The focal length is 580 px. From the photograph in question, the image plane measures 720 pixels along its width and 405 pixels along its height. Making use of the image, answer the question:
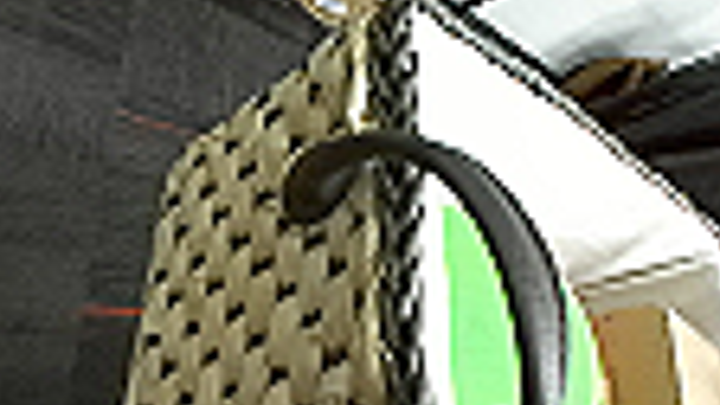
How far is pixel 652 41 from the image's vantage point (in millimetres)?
1793

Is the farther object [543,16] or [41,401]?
[543,16]

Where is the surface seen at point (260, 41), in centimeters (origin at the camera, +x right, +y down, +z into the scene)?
(-20.8, -34.1, 124.6)

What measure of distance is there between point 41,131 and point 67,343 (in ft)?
1.04

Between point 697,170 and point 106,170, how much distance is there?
1.35 m

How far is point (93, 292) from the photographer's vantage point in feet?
2.96

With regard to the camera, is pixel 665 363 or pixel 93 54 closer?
pixel 665 363

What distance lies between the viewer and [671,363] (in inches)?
15.00

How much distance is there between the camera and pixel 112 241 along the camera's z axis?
3.090 ft

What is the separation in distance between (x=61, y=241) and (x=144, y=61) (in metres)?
0.35

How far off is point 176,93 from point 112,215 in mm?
262

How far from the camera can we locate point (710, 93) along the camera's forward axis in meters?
1.44

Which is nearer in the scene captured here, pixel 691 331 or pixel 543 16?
pixel 691 331

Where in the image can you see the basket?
(260, 363)

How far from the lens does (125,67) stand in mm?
1025

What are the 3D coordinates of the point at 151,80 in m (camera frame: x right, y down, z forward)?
(-0.365, -0.216, 1.055)

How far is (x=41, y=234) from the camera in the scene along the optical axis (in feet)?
2.87

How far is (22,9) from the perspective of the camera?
0.93 m
